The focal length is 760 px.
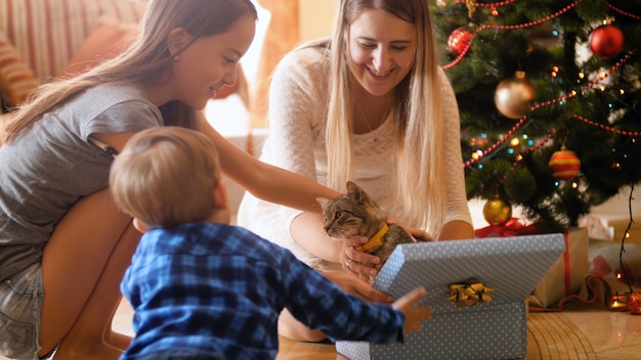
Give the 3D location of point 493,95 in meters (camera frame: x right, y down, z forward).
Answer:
(0.57, -0.28, 2.53)

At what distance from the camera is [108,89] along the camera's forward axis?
4.98ft

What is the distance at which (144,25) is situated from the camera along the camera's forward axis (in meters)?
1.64

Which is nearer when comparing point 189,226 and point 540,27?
point 189,226

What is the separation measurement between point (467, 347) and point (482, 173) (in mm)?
895

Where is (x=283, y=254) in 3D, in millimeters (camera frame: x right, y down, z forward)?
(-59, 118, 1210)

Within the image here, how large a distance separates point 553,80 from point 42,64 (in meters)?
1.96

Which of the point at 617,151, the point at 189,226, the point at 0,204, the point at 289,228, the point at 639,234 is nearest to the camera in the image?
the point at 189,226

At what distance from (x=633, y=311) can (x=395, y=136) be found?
0.83m

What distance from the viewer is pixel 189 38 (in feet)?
5.27

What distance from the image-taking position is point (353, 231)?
1640mm

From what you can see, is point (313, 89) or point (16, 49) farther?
point (16, 49)

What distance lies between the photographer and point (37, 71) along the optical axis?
305 cm

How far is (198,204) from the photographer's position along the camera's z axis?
3.77ft

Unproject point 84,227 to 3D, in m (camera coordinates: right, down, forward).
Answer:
(-0.48, 0.10, 1.55)

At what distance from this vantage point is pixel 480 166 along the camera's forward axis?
2.47 m

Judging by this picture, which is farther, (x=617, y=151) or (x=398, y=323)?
(x=617, y=151)

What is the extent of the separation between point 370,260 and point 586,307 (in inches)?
36.7

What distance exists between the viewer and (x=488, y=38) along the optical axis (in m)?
2.43

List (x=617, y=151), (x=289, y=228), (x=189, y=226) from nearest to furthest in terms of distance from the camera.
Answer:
(x=189, y=226)
(x=289, y=228)
(x=617, y=151)

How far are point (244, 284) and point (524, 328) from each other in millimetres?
799

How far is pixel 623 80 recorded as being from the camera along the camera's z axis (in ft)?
7.98

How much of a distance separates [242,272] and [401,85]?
44.0 inches
